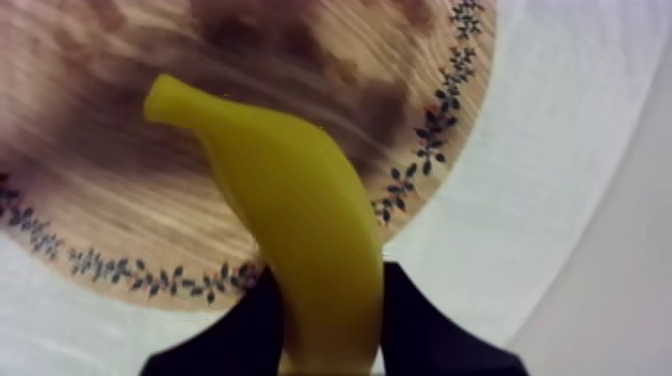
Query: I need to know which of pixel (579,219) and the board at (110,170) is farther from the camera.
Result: pixel (579,219)
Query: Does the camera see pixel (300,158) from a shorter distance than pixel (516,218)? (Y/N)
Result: Y.
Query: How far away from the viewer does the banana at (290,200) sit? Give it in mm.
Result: Close to 103 mm.
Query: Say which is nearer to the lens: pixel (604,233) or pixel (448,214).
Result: Pixel (448,214).
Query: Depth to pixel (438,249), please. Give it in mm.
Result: Maybe 268 mm.
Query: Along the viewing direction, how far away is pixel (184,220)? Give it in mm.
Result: I'd say 192 mm.
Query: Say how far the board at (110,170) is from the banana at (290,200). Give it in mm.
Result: It comes to 123 mm.
